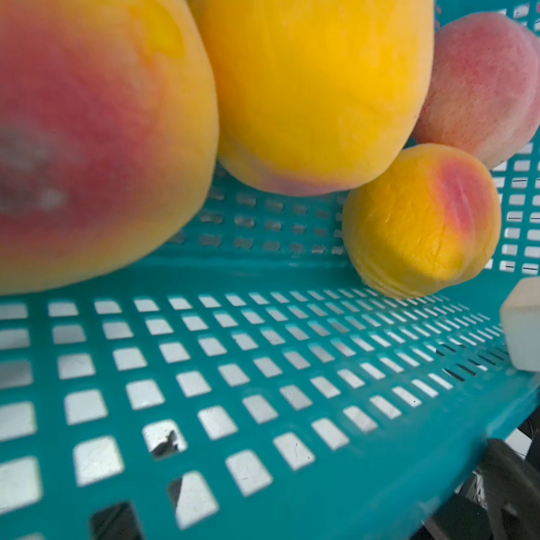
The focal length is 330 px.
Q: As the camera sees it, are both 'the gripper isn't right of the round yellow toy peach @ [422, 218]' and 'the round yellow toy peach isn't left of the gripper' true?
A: yes
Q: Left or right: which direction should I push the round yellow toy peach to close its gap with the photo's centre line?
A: left
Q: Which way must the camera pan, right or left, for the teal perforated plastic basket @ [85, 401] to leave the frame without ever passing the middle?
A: right
